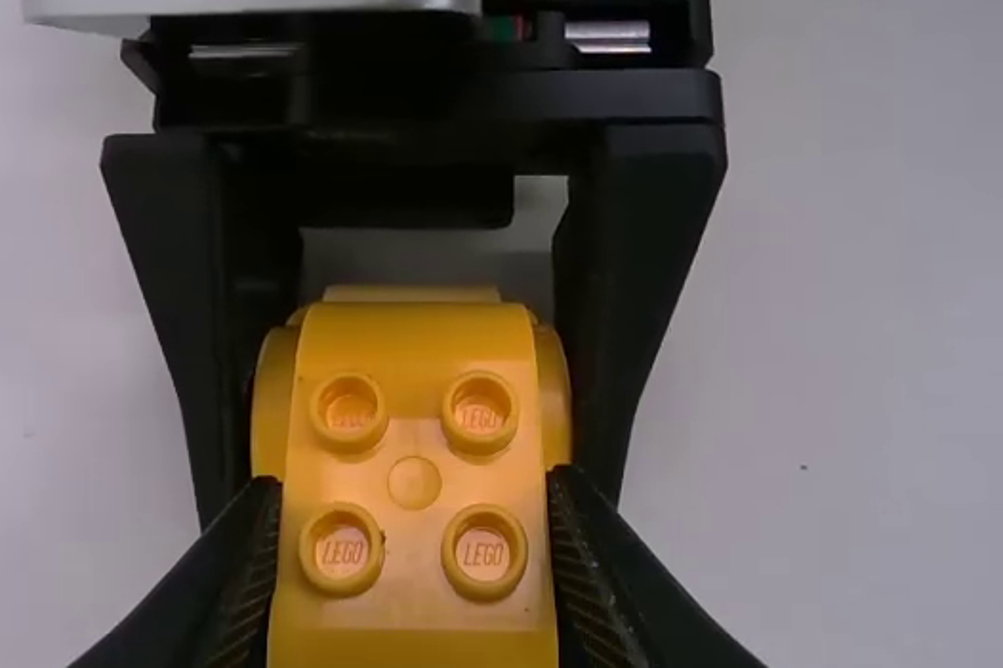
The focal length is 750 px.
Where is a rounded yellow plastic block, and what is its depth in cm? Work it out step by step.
Location: (409, 422)
Edges: (285, 491), (544, 491)
Size in the image = 544 − 285 = 259 px
Real size ≈ 3.1 cm
Depth = focal length × real size / size in the image = 750 × 3.1 / 259 = 9.0 cm
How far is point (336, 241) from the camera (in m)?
0.188
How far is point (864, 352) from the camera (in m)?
0.169
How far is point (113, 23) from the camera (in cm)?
8.2
